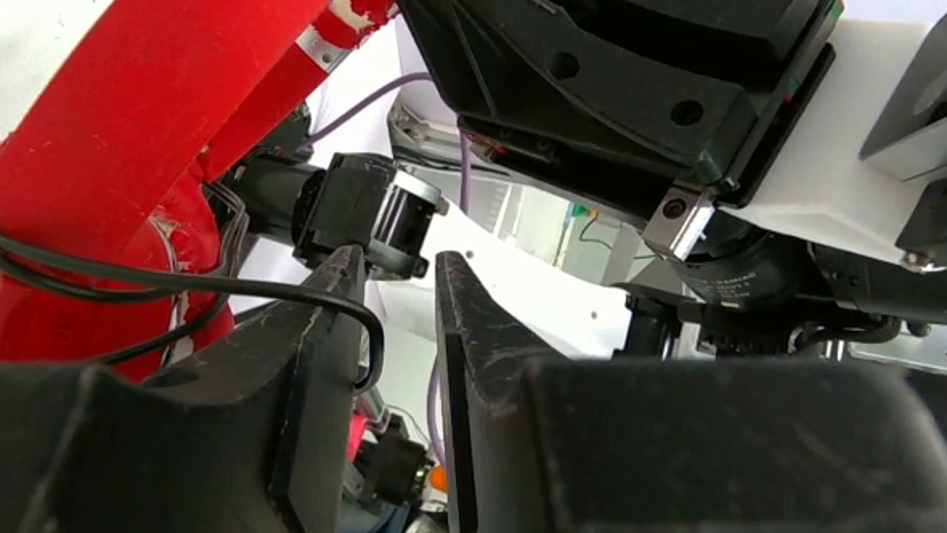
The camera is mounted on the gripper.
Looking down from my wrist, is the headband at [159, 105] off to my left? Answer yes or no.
Yes
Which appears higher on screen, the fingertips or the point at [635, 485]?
The fingertips
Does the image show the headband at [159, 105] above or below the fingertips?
Above
